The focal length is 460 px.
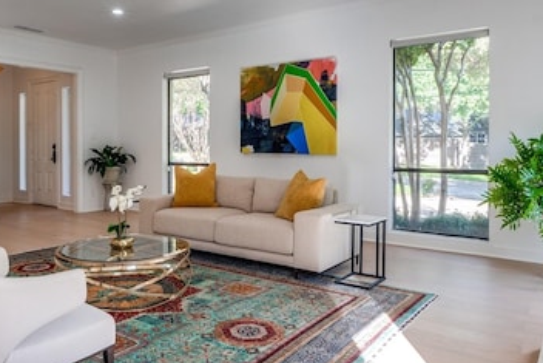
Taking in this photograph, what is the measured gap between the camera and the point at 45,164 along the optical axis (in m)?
8.48

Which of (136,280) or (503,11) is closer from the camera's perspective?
(136,280)

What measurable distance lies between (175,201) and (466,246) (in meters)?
3.16

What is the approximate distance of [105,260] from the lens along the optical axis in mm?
3081

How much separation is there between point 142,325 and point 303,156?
353 cm

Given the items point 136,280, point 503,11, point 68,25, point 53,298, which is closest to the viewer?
point 53,298

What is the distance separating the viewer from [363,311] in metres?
3.29

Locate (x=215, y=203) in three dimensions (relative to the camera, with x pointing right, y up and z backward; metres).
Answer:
(-0.64, -0.24, -5.09)

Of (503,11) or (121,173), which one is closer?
(503,11)

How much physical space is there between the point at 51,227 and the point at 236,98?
3.18m

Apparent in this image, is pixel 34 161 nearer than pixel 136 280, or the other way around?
pixel 136 280

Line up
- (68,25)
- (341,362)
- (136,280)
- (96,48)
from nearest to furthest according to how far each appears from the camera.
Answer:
(341,362) < (136,280) < (68,25) < (96,48)

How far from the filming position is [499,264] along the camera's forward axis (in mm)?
4646

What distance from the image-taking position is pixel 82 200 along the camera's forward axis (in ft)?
25.1

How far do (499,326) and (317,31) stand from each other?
399cm

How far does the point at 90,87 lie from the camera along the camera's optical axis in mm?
7586

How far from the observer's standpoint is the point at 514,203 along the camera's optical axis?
403 centimetres

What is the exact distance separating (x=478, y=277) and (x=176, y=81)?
526cm

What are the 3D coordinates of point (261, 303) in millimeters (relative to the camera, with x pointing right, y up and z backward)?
(-85, -885, -3406)

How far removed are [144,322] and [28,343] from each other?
1.23m

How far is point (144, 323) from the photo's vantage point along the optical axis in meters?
2.99

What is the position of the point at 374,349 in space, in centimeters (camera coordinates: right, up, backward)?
(57, -95, -271)

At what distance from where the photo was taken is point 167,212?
4.80 meters
